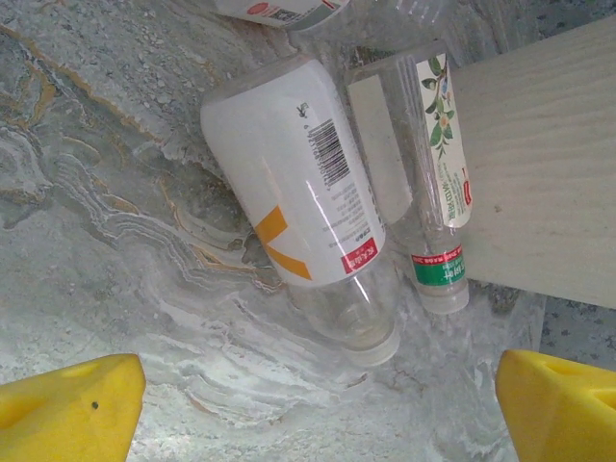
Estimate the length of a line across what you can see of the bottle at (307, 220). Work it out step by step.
Physical size ≈ 6.0 cm
Edge pixels: (261, 240), (372, 194)
Apparent size = √((372 - 261)² + (240 - 194)²) = 120 px
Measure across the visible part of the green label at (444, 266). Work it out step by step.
Physical size ≈ 3.7 cm
Edge pixels: (416, 272), (463, 263)
Apparent size = √((463 - 416)² + (272 - 263)²) = 48 px
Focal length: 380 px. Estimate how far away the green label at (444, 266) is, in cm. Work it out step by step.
Distance from the camera = focal length × physical size / apparent size = 380 × 3.7 / 48 = 29.3 cm
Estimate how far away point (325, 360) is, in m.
0.27
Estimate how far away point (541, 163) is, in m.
0.25
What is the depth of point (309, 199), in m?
0.17
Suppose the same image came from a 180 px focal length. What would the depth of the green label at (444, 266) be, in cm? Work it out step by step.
Distance from the camera = focal length × physical size / apparent size = 180 × 3.7 / 48 = 13.9 cm
